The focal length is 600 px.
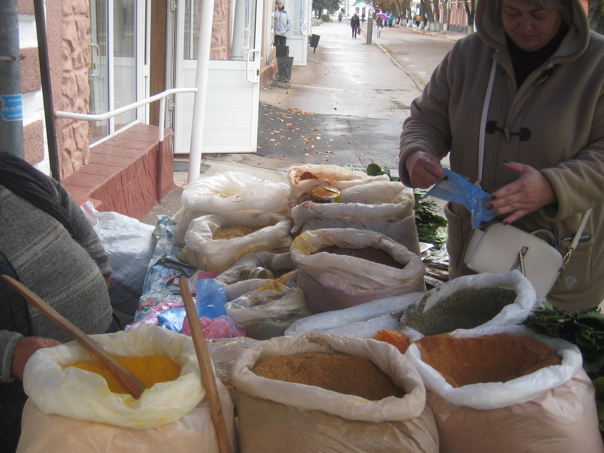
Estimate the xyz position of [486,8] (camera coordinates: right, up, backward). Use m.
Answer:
(0.66, 0.78, -2.16)

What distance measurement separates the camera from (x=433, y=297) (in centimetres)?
191

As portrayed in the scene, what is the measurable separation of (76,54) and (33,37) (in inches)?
35.1

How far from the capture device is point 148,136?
557 centimetres

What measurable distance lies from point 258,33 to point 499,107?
18.6 feet

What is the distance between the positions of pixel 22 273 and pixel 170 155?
3.98 meters

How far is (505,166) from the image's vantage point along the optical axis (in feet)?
6.52

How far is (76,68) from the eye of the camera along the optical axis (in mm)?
4260

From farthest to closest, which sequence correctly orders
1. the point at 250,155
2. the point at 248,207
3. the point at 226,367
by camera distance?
the point at 250,155, the point at 248,207, the point at 226,367

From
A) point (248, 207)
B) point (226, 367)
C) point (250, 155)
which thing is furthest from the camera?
point (250, 155)

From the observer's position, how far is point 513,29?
2.01m

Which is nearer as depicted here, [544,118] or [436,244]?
[544,118]

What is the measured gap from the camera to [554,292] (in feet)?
7.29

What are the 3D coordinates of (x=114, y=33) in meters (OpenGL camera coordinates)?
(-1.75, 1.81, -5.49)

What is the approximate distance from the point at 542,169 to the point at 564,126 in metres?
0.18

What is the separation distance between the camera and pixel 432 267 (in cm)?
313

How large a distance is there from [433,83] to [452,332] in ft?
3.66

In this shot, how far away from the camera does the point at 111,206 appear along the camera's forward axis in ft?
14.2

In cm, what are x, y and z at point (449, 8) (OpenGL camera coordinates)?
(1363, 2019, -5554)

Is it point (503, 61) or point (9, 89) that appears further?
point (9, 89)

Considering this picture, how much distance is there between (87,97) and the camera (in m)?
4.54

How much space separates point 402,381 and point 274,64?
16666 millimetres
